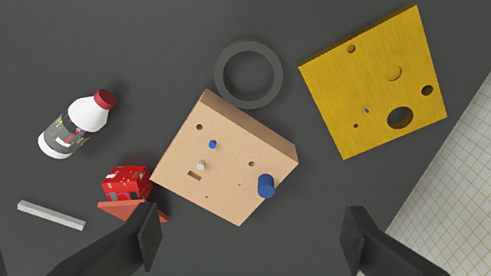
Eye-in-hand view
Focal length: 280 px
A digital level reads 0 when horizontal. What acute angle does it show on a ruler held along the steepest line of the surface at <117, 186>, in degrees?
Around 1°.
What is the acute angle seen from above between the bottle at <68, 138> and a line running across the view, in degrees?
Around 38°.
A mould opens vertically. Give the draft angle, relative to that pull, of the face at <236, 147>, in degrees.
Around 90°.
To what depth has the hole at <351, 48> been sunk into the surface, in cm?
Around 0.9 cm.
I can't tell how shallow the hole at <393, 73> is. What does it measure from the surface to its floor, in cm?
Around 0.4 cm.
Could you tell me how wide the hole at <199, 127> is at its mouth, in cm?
Around 1.0 cm.
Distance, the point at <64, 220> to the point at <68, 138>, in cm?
Around 24.7 cm.
